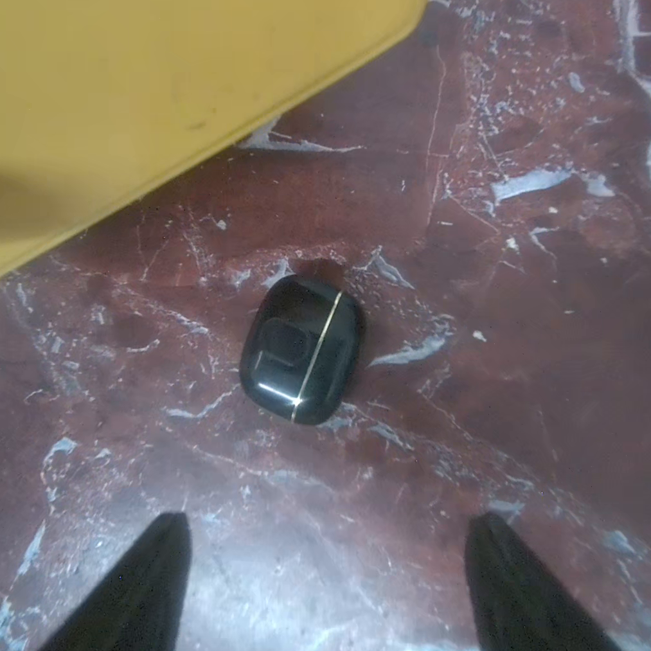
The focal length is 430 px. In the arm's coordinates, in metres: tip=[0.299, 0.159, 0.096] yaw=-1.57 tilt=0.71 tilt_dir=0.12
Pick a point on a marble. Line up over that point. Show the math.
Marble: at (619, 198)
Going straight down, the gripper lands at: (347, 471)
Offset right in the image ≈ 0.118 m
Offset up in the image ≈ 0.106 m
Image right, in the arm's axes = (cos(yaw), sin(yaw)) = (cos(-1.57), sin(-1.57)) = (0.001, -1.000)
Image up, in the arm's axes = (-sin(yaw), cos(yaw)) = (1.000, 0.001)
Move = offset right × image right + offset up × image up = 0.118 × (0.001, -1.000) + 0.106 × (1.000, 0.001) = (0.106, -0.118) m
Target = tip + move = (0.299, 0.159) + (0.106, -0.118) = (0.405, 0.041) m
Distance to move = √(0.106² + (-0.118)²) = 0.159 m
Already lined up (within 0.02 m)? 0.159 ≥ 0.02, so no
